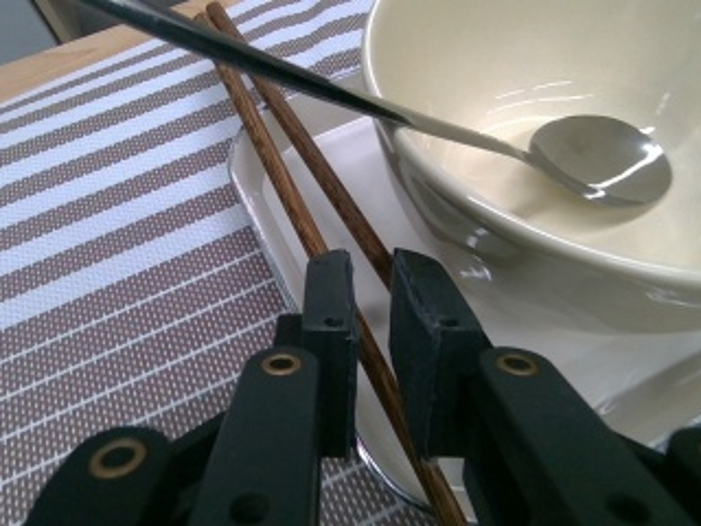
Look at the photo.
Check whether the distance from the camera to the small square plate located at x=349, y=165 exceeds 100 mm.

yes

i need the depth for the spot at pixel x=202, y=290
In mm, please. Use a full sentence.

The range from the camera to the spot at pixel x=202, y=290 is 156 mm.

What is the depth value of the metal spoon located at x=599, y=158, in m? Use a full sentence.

The metal spoon located at x=599, y=158 sits 0.153 m from the camera.

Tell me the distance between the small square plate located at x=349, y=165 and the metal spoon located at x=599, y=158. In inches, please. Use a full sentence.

The 3D distance between the small square plate located at x=349, y=165 and the metal spoon located at x=599, y=158 comes to 3.3 in.

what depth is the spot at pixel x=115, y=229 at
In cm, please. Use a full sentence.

The distance from the camera to the spot at pixel x=115, y=229 is 17.1 cm.

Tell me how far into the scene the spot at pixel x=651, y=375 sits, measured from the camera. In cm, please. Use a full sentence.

Seen from the camera, the spot at pixel x=651, y=375 lies at a depth of 13.4 cm.

